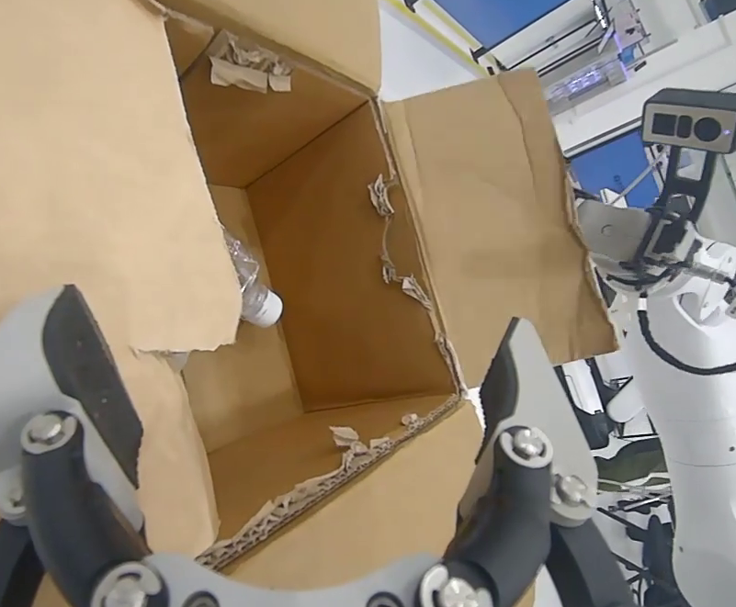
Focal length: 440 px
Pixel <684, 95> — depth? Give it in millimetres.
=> It's roughly 337 millimetres from the lens.
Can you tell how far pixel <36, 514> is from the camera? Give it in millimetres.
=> Its depth is about 60 millimetres.
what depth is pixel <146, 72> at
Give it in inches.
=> Estimated at 6.4 inches.
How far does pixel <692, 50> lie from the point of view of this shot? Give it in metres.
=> Estimated at 4.904 metres.
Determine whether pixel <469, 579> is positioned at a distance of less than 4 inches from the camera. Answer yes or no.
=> Yes
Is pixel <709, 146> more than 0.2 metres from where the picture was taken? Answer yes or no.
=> Yes
